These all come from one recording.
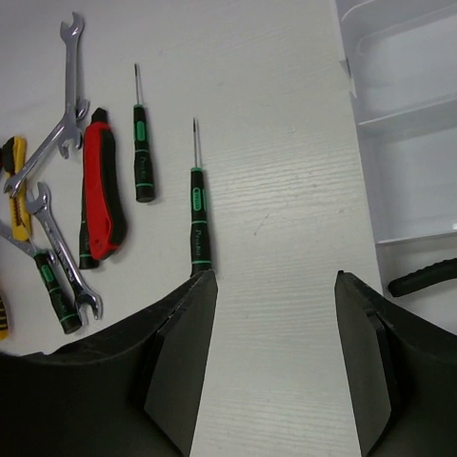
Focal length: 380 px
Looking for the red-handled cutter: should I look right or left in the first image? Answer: left
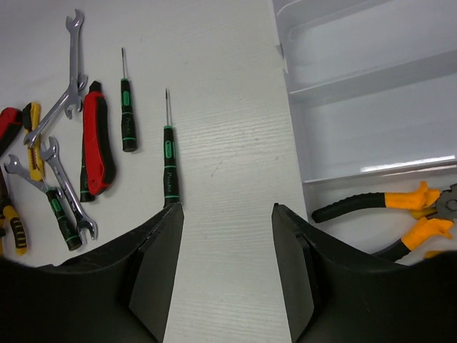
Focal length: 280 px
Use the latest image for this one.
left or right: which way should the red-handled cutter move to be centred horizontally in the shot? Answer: right
